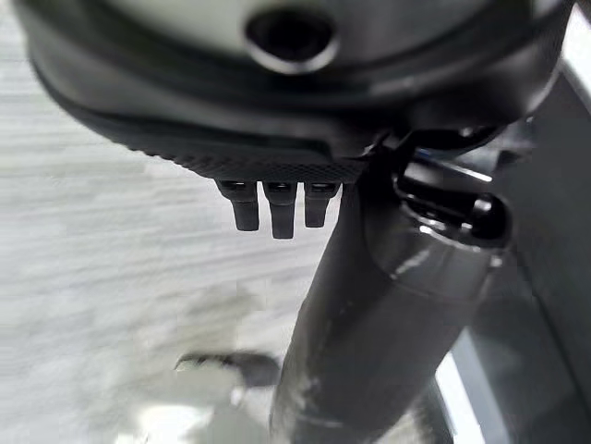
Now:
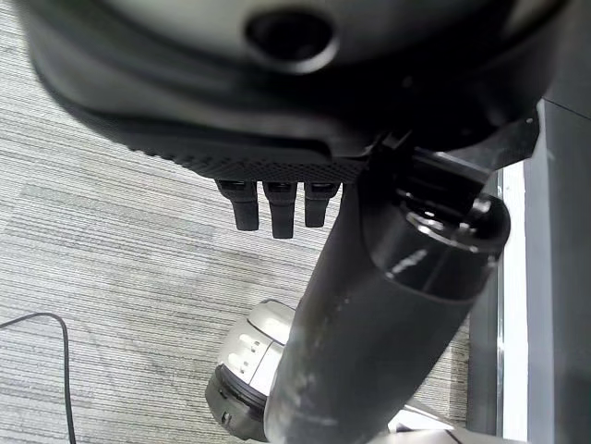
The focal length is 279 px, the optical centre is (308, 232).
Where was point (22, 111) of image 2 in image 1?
out of view
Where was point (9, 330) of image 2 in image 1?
out of view
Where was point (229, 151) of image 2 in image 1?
on the gripper
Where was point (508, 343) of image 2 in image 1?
hidden
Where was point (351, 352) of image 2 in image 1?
on the gripper
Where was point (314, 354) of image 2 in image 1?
on the gripper
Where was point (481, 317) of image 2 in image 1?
hidden
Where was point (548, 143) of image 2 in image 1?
hidden
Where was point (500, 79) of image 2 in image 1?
on the gripper
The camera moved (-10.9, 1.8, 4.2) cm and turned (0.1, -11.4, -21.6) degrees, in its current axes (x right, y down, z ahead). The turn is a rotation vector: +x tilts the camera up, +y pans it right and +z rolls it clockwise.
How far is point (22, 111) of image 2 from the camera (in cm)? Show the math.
Same point in image 1: out of view, so can't triangulate
Depth by eye ≈ 50.2 cm
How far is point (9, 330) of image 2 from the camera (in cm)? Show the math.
Same point in image 1: out of view, so can't triangulate
Depth by eye ≈ 42.1 cm
